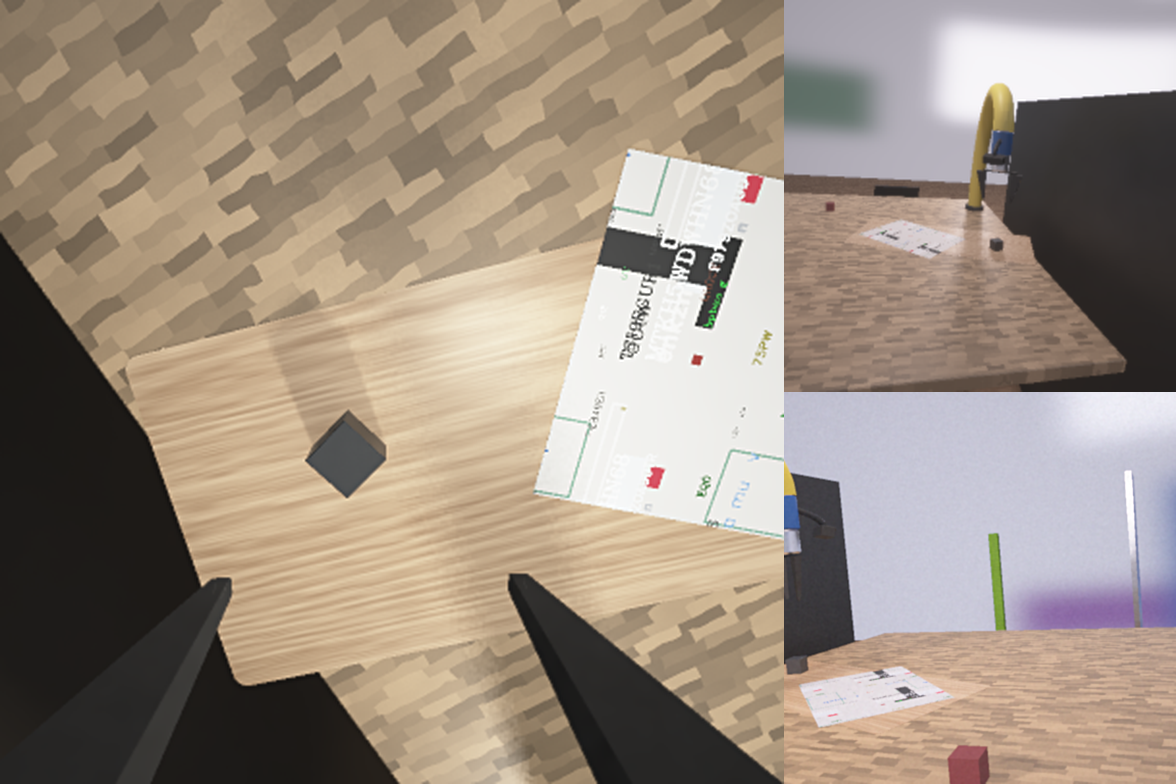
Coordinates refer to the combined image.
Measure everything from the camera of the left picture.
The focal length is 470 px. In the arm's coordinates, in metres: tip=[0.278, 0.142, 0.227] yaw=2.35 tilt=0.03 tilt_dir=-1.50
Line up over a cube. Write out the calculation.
Cube: at (346, 454)
Spot straight below the gripper: (374, 458)
Error right in the image ≈ -0.016 m
Error up in the image ≈ 0.003 m
Image right, in the arm's axes = (cos(yaw), sin(yaw)) = (cos(2.35), sin(2.35)) = (-0.703, 0.711)
Image up, in the arm's axes = (-sin(yaw), cos(yaw)) = (-0.711, -0.703)
Move = error right × image right + error up × image up = -0.016 × (-0.703, 0.711) + 0.003 × (-0.711, -0.703) = (0.009, -0.013) m
Goal = tip + move = (0.278, 0.142) + (0.009, -0.013) = (0.287, 0.129) m
Distance to move = √(0.009² + (-0.013)²) = 0.016 m
Lined up to begin with (within 0.02 m)? 0.016 < 0.02, so yes
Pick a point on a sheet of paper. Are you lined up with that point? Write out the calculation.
Sheet of paper: at (782, 366)
Spot straight below the gripper: (374, 458)
Error right in the image ≈ 0.252 m
Error up in the image ≈ 0.049 m
Image right, in the arm's axes = (cos(yaw), sin(yaw)) = (cos(2.35), sin(2.35)) = (-0.703, 0.711)
Image up, in the arm's axes = (-sin(yaw), cos(yaw)) = (-0.711, -0.703)
Move = error right × image right + error up × image up = 0.252 × (-0.703, 0.711) + 0.049 × (-0.711, -0.703) = (-0.212, 0.145) m
Goal = tip + move = (0.278, 0.142) + (-0.212, 0.145) = (0.066, 0.287) m
Distance to move = √((-0.212)² + 0.145²) = 0.257 m
Lined up (within 0.02 m)? 0.257 ≥ 0.02, so no
